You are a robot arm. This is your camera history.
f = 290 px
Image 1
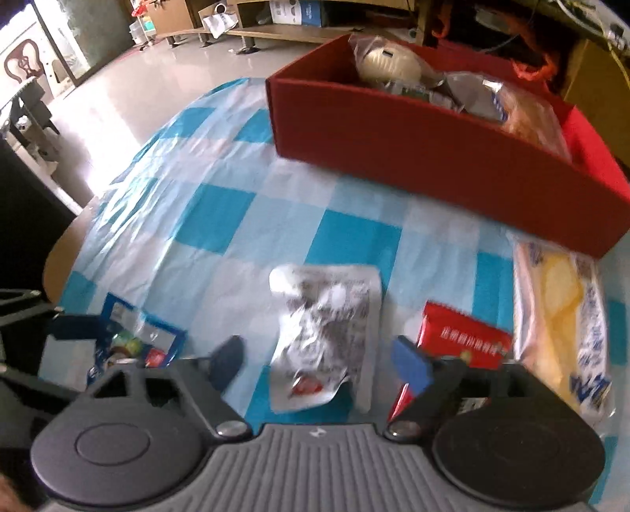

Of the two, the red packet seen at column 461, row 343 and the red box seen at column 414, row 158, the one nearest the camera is the red packet.
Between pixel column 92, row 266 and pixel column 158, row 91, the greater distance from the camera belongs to pixel column 158, row 91.
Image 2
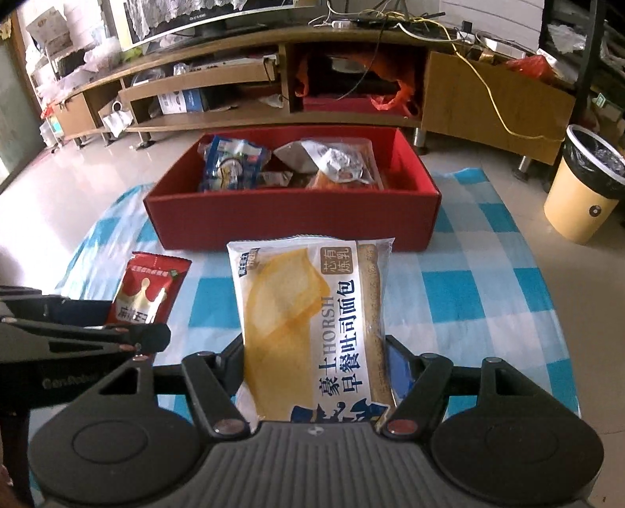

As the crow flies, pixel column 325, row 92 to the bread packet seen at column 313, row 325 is 83.7 centimetres.
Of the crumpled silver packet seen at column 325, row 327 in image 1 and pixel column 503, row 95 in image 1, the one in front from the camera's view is the crumpled silver packet seen at column 325, row 327 in image 1.
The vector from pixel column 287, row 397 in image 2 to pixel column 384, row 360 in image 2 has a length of 4.4 centimetres.
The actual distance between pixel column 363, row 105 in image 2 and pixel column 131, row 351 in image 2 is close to 84.5 centimetres.
